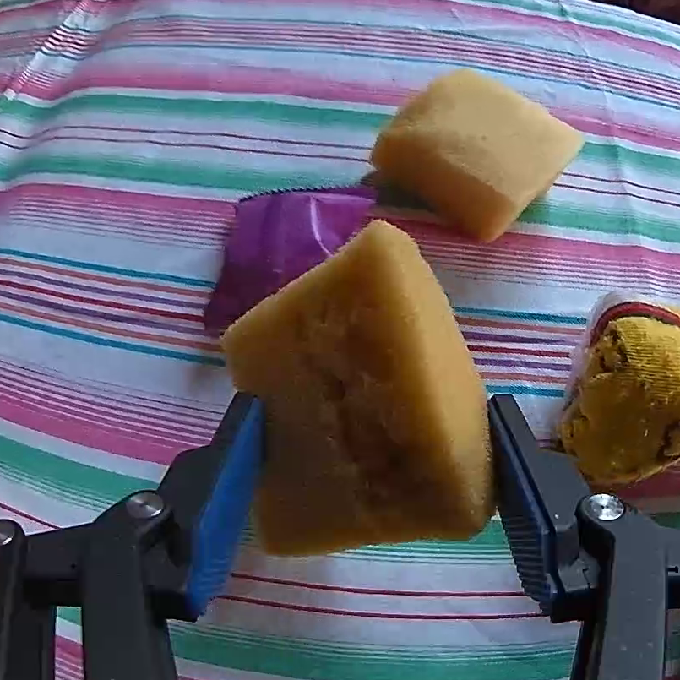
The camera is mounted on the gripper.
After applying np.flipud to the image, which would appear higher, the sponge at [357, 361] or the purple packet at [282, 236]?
the sponge
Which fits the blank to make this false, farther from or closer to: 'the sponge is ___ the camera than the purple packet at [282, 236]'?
farther from
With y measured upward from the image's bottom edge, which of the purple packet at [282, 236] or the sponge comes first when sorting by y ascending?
the sponge
